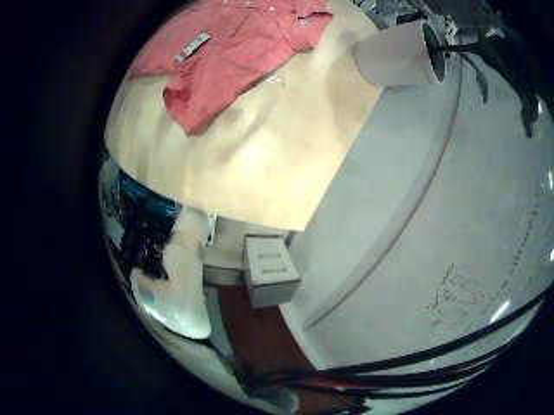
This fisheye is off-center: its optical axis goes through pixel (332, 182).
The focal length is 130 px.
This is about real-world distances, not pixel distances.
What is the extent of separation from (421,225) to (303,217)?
55.8cm

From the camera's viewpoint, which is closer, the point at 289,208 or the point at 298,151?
the point at 298,151

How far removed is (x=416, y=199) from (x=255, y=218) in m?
0.715

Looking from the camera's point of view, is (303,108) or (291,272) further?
(291,272)

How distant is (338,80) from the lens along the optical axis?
292 millimetres

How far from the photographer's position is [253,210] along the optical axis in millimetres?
311

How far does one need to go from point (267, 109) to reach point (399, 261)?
0.813 metres

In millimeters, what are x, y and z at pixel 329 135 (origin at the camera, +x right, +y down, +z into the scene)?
(-7, -131, 350)

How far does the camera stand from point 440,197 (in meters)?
0.515

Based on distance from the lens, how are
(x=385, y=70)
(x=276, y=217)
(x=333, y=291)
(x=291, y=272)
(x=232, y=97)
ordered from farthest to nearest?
(x=291, y=272) → (x=333, y=291) → (x=276, y=217) → (x=385, y=70) → (x=232, y=97)

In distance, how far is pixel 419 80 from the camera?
222 millimetres

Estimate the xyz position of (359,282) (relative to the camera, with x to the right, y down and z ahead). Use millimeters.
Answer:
(165, 616, 666)

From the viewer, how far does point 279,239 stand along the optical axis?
118.8 cm

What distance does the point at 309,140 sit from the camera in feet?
1.063

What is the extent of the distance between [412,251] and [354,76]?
0.764 m

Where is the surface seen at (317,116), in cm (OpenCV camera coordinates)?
(-3.7, -16.9, 30.9)

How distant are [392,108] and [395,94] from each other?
0.159 meters

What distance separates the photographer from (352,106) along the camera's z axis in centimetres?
34.7

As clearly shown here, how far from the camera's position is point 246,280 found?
900 mm

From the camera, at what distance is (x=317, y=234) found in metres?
1.038

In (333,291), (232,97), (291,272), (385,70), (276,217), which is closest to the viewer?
(232,97)

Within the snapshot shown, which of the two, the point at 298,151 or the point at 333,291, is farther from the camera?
the point at 333,291

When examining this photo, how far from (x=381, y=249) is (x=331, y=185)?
24.75 inches
